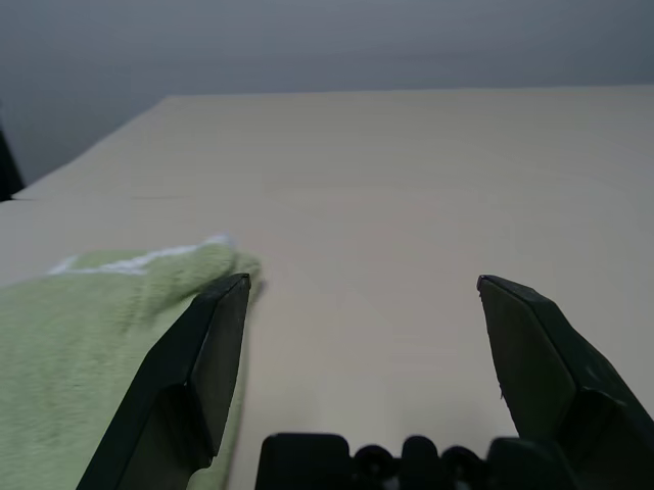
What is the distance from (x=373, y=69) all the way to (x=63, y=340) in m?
0.796

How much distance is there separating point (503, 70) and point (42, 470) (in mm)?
921

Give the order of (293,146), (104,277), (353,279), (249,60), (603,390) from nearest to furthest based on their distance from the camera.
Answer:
(603,390), (104,277), (353,279), (293,146), (249,60)

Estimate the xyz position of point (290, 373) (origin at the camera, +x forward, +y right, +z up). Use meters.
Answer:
(0.221, -0.019, -0.066)

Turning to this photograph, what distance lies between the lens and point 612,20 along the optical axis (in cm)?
74.8

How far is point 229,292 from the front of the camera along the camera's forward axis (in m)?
0.103

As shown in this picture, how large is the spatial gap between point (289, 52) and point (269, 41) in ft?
0.149

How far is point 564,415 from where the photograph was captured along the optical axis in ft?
0.248

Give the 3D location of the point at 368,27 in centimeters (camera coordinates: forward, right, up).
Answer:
(78.1, 8.5, 44.3)

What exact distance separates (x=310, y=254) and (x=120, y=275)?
0.150m

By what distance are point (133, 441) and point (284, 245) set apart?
281 mm

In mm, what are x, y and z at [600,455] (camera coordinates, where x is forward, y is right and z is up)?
(72, 49, -36)

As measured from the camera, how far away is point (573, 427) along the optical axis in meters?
0.075

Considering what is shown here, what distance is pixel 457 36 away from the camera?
0.778 meters

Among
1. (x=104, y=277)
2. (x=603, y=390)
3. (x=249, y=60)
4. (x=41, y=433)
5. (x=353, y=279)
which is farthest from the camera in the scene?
(x=249, y=60)

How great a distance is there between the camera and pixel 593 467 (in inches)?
2.89

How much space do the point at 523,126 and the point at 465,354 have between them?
0.578m

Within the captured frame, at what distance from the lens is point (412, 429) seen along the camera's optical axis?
0.619 ft

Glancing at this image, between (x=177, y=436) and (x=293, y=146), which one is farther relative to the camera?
(x=293, y=146)

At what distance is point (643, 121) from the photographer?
2.206 ft

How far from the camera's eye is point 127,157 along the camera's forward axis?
22.17 inches

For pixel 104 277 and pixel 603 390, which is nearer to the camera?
pixel 603 390
